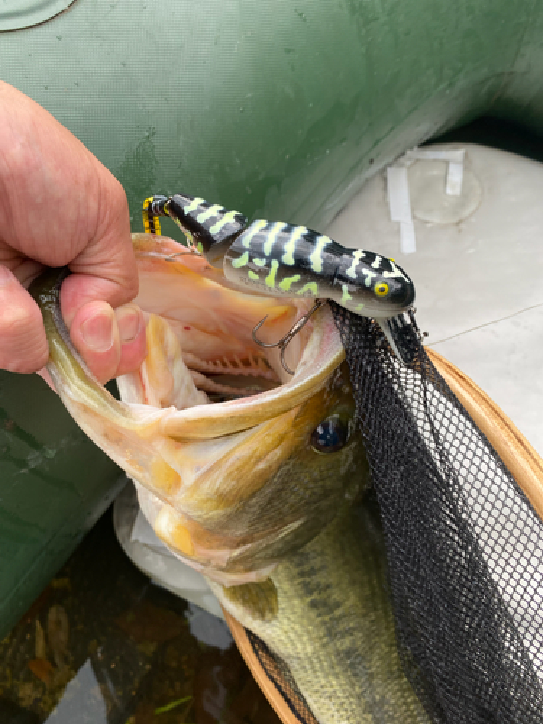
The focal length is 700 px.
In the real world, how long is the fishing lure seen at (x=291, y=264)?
Approximately 130 mm.

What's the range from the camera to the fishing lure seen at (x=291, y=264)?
Close to 316 mm.

